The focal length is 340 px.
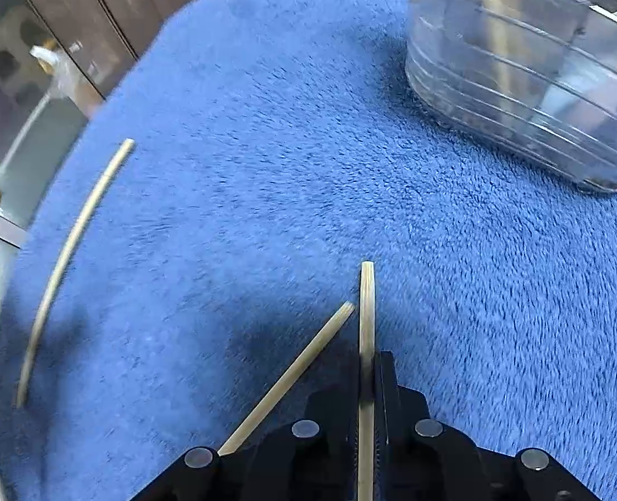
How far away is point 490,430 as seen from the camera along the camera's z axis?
0.10 metres

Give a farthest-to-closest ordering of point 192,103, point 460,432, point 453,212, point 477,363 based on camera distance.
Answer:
point 192,103 > point 453,212 > point 477,363 > point 460,432

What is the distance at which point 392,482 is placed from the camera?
5.8cm

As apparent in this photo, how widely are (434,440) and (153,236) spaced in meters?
0.15

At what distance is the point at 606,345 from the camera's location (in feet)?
0.33

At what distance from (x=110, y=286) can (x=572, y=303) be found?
0.700ft

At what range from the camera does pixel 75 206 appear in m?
0.18

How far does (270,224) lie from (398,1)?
0.611ft

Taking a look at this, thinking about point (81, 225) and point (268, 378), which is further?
point (81, 225)

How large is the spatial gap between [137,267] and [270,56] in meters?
0.14

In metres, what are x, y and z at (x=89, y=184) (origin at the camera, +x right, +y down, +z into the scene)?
(-0.138, -0.042, 0.180)

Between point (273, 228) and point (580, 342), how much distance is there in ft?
0.46

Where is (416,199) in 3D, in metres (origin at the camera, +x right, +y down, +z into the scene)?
(0.044, -0.022, 0.137)

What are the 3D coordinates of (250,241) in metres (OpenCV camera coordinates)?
(-0.025, -0.004, 0.144)

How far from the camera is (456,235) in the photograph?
129 mm

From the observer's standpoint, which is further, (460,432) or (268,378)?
(268,378)

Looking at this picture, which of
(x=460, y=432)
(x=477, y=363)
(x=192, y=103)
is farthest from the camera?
(x=192, y=103)

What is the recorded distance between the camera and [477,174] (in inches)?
5.34

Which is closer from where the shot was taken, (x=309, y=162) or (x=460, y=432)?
(x=460, y=432)

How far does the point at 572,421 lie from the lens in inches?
3.67

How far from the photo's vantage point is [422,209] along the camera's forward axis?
0.14m

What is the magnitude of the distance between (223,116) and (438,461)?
0.18 meters

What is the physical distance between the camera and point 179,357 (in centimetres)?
13.3
